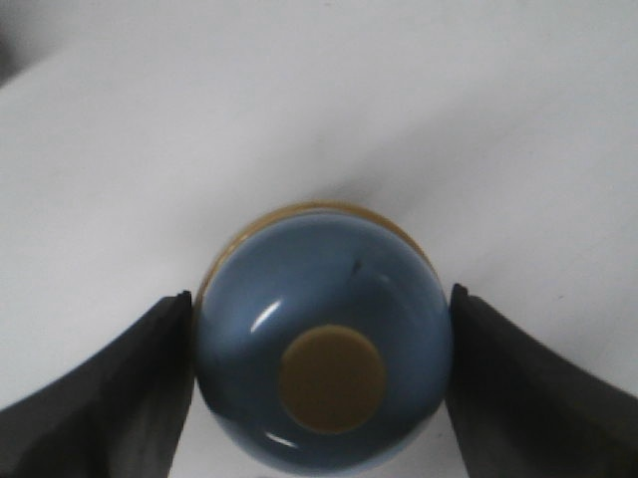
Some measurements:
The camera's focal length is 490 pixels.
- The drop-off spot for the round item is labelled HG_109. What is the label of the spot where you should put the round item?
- The drop-off spot is labelled HG_109.
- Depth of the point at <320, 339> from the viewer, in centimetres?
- 8.6 cm.
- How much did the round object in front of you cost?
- Can't tell from the photo.
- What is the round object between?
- It is between the two dark fingers of your gripper.
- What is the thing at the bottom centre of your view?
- I'm not sure what it is, but it is a round, shiny blue-grey object with a brownish circle on it.
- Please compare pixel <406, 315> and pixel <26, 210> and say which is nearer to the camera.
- Pixel <406, 315>.
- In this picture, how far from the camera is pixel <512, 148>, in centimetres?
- 18.3 cm.
